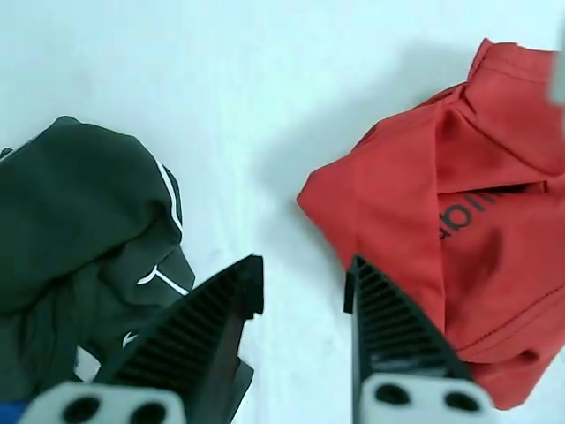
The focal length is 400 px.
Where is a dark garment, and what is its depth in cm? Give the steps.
Position in the image: (93, 262)
Edge pixels: (97, 126), (97, 359)
Size in pixels = 359 - 126 = 233 px
Real size ≈ 13.7 cm
Distance from the camera = focal length × real size / size in pixels = 400 × 13.7 / 233 = 23.5 cm
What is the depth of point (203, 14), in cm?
28.3
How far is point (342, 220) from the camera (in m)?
0.23
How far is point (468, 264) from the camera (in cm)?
22.9
